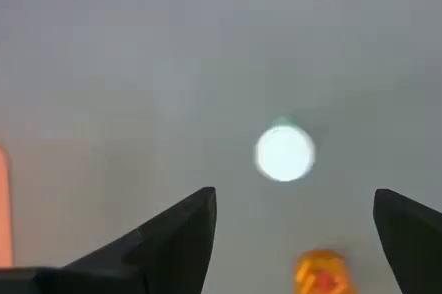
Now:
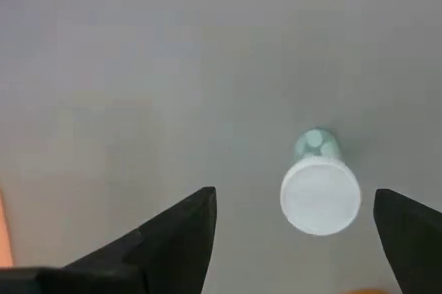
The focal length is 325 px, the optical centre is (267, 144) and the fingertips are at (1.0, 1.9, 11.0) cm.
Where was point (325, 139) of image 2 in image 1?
[293, 123]
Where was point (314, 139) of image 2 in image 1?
[283, 123]
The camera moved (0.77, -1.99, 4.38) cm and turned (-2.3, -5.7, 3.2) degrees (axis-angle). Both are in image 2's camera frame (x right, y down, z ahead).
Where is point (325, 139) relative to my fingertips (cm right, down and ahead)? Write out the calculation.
Match in image 1: (293, 123)
Lens distortion: small
Without the rotation = (293, 123) rotated by (2.3, 5.7, -3.2) degrees = (324, 107)
Parallax in y = 107 - 139 = -32 px
Pixels from centre = 107 - 144 = -37 px
Depth = (focal length * move down - pixels from centre * move ahead) / parallax = (325 * (-1.99) - (-37) * 4.38) / (-32) = (-646.75 - (-162.06)) / (-32) = -484.69 / (-32) = 15.1 cm
Right of the camera = (x - centre x) * depth / focal length = (325 - 267) * 15.1 / 325 = 2.7 cm
Down from the camera = (y - centre y) * depth / focal length = (139 - 144) * 15.1 / 325 = -0.2 cm
From the fingertips = (right, down, depth) - fingertips = (2.7, -0.2, 15.1) - (1.0, 1.9, 11.0) = (1.7, -2.1, 4.1) cm
Would closing now pinch that exact spot? no
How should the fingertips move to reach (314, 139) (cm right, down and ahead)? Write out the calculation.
Match in image 1: (283, 123)
Lens distortion: small
Without the rotation = (283, 123) rotated by (2.3, 5.7, -3.2) degrees = (314, 108)
Parallax in y = 108 - 139 = -31 px
Pixels from centre = 108 - 144 = -36 px
Depth = (focal length * move down - pixels from centre * move ahead) / parallax = (325 * (-1.99) - (-36) * 4.38) / (-31) = (-646.75 - (-157.68)) / (-31) = -489.07 / (-31) = 15.8 cm
Right of the camera = (x - centre x) * depth / focal length = (314 - 267) * 15.8 / 325 = 2.3 cm
Down from the camera = (y - centre y) * depth / focal length = (139 - 144) * 15.8 / 325 = -0.2 cm
From the fingertips = (right, down, depth) - fingertips = (2.3, -0.2, 15.8) - (1.0, 1.9, 11.0) = (1.3, -2.1, 4.8) cm
Would closing now pinch that exact spot? no
